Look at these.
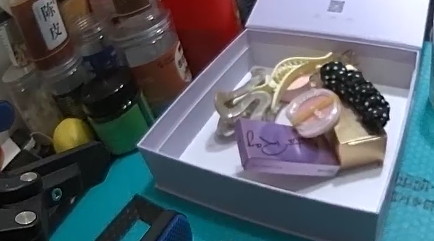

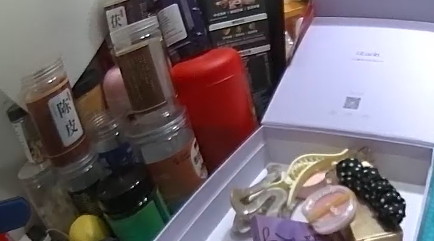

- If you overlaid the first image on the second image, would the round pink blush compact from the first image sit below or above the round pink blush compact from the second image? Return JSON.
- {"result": "above"}
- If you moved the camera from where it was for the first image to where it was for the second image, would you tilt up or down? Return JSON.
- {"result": "up"}
